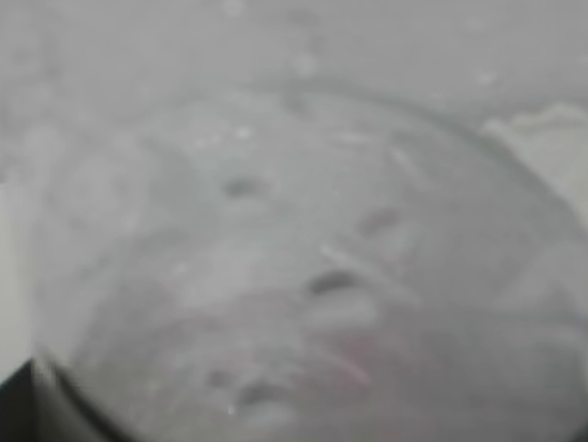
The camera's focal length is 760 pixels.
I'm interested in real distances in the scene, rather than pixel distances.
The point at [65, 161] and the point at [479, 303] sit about 17 centimetres from each other.
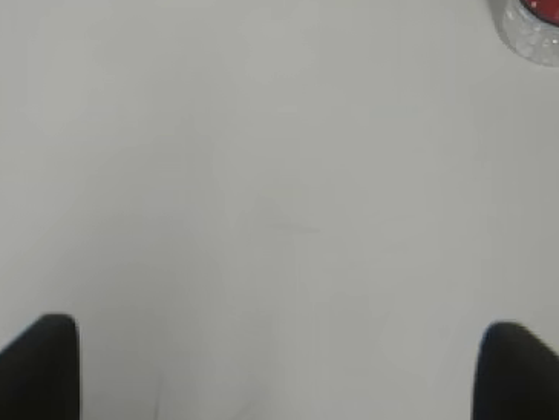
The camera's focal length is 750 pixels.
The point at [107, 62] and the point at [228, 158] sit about 10 centimetres from each other.
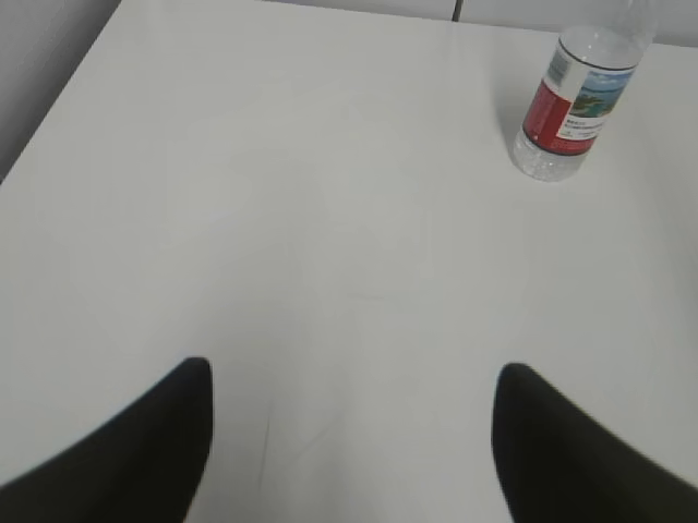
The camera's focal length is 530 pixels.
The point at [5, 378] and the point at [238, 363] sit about 14 centimetres from each other.
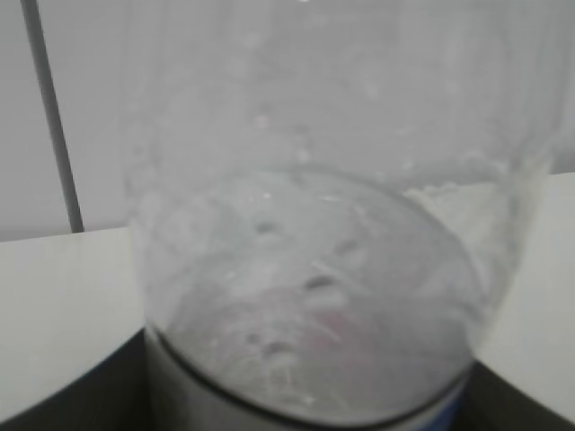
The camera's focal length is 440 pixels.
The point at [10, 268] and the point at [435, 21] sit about 34 centimetres from each other.
